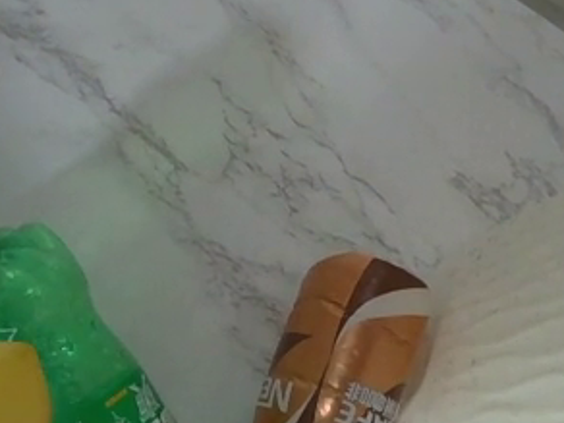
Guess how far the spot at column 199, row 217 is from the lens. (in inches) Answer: around 14.4 in
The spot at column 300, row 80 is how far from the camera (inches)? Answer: around 16.4 in
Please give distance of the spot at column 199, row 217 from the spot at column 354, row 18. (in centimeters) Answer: around 16.7 cm
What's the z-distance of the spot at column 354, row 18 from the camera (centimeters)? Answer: around 44.9 cm
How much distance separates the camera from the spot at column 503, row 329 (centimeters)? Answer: around 31.4 cm
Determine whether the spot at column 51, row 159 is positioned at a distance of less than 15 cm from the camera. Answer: no
